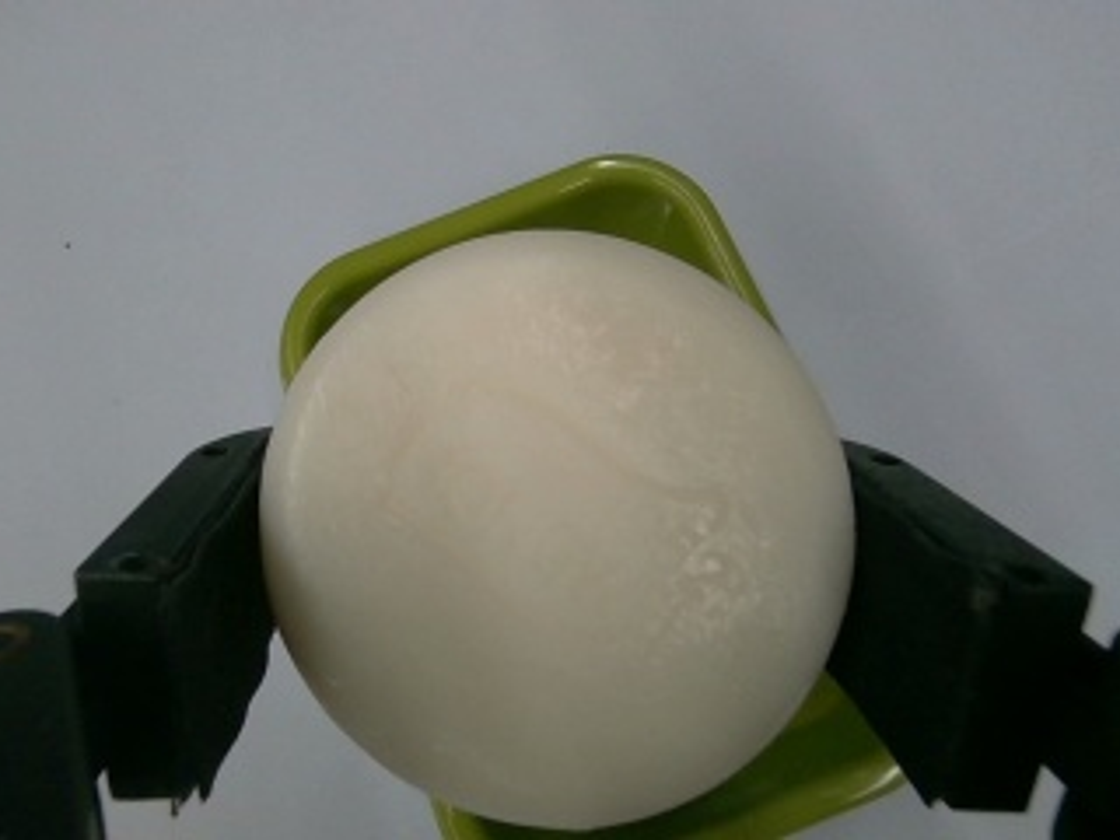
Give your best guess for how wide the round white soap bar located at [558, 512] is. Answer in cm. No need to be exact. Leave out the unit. 6
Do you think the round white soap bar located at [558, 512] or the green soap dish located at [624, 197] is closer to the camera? round white soap bar
